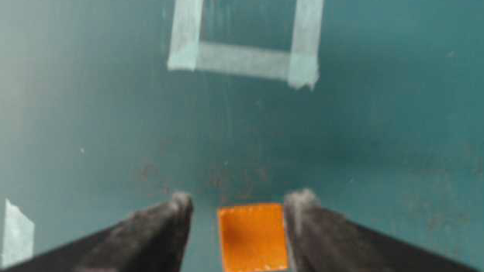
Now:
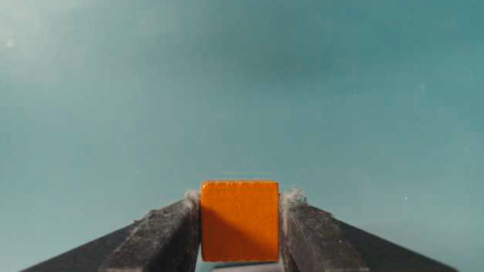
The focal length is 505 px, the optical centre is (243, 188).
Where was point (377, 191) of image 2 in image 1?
out of view
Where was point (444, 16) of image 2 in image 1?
out of view
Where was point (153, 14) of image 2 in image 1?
out of view
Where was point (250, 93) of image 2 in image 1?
out of view
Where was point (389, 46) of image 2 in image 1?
out of view
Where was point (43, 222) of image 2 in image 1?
out of view
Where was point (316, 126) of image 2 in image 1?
out of view
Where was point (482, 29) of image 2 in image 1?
out of view
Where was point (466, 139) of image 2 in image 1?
out of view
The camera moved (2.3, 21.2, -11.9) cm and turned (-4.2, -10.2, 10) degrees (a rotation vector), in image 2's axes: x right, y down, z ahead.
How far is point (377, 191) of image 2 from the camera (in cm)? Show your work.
Same point in image 1: out of view, so can't triangulate
Depth: about 31.5 cm
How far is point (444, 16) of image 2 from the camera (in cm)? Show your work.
Same point in image 1: out of view, so can't triangulate
Depth: about 31.2 cm
